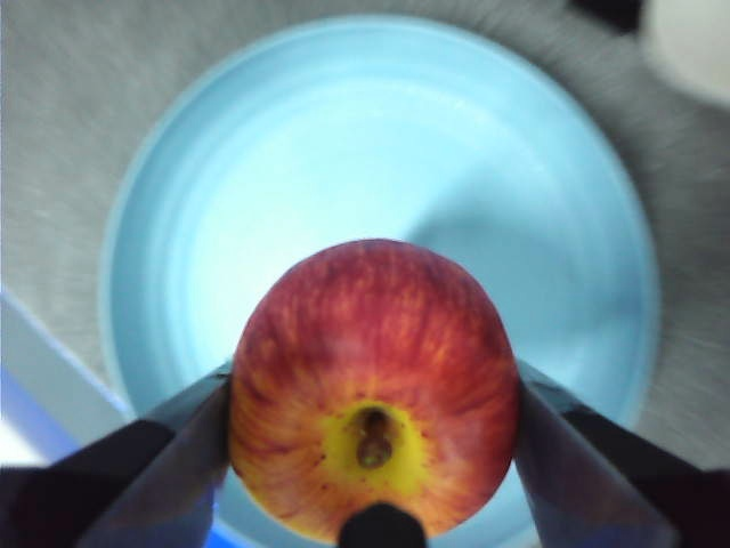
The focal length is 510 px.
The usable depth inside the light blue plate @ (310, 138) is 21 millimetres.
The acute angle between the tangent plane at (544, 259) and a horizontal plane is 13°.
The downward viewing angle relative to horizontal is 77°.
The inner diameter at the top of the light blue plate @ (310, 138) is 190 millimetres.
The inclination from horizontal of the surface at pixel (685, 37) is 11°.
